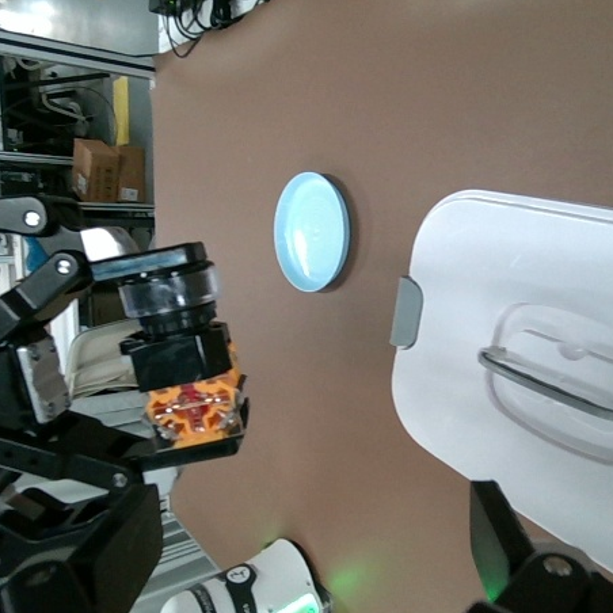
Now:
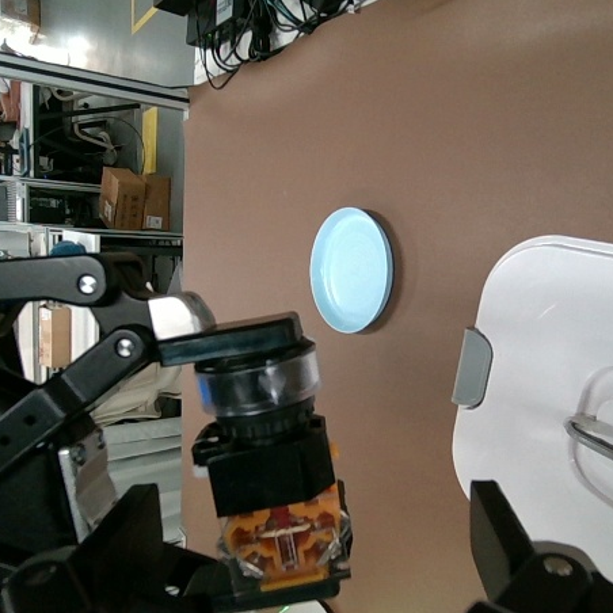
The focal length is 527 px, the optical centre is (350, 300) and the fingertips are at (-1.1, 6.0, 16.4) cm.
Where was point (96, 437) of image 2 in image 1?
[49, 343]
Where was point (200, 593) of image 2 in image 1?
[132, 455]
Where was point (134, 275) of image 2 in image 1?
[71, 214]
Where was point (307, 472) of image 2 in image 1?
[206, 358]
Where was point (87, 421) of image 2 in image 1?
[40, 330]
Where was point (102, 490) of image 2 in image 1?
[55, 383]
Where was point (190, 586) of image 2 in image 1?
[126, 453]
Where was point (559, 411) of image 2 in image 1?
[477, 346]
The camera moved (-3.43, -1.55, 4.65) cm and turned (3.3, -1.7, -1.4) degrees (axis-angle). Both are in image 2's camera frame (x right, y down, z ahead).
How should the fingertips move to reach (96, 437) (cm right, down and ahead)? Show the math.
Match in image 1: (49, 343)
Lens distortion: small
With the camera's turn undone = (49, 343) rotated by (-3.3, 1.7, 1.4) degrees = (66, 366)
Disparity in y = 366 - 437 = -71 px
Pixels from centre = 366 - 300 = 66 px
Depth = (focal length * move down - pixels from centre * move ahead) / disparity = (527 * (-1.55) - 66 * 4.65) / (-71) = (-816.85 - 306.9) / (-71) = -1123.75 / (-71) = 15.8 cm
Right of the camera = (x - centre x) * depth / focal length = (96 - 350) * 15.8 / 527 = -7.6 cm
Down from the camera = (y - centre y) * depth / focal length = (437 - 300) * 15.8 / 527 = 4.1 cm
From the fingertips = (right, down, depth) - fingertips = (-7.6, 4.1, 15.8) - (-1.1, 6.0, 16.4) = (-6.5, -1.9, -0.6) cm
Between the fingers? no
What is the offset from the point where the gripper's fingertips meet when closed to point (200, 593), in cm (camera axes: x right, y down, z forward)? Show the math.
Match in image 1: (132, 455)
Lens distortion: small
With the camera's turn undone = (132, 455) rotated by (-3.3, 1.7, 1.4) degrees = (142, 481)
Disparity in y = 481 - 593 = -112 px
Pixels from centre = 481 - 300 = 181 px
Depth = (focal length * move down - pixels from centre * move ahead) / disparity = (527 * (-1.55) - 181 * 4.65) / (-112) = (-816.85 - 841.65) / (-112) = -1658.5 / (-112) = 14.8 cm
Right of the camera = (x - centre x) * depth / focal length = (200 - 350) * 14.8 / 527 = -4.2 cm
Down from the camera = (y - centre y) * depth / focal length = (593 - 300) * 14.8 / 527 = 8.2 cm
From the fingertips = (right, down, depth) - fingertips = (-4.2, 8.2, 14.8) - (-1.1, 6.0, 16.4) = (-3.1, 2.2, -1.6) cm
Between the fingers? no
